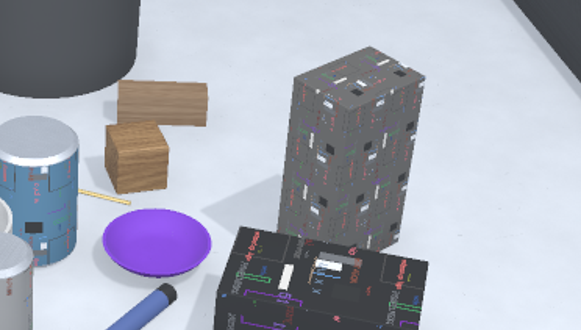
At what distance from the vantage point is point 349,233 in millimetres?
1220

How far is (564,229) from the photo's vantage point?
1328 millimetres

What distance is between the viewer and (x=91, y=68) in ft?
4.686

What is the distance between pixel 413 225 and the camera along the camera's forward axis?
1.309 metres

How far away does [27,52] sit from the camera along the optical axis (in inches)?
54.96

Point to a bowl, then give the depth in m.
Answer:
(156, 243), 1.242 m

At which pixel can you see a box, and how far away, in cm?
(320, 307), 110.1 cm
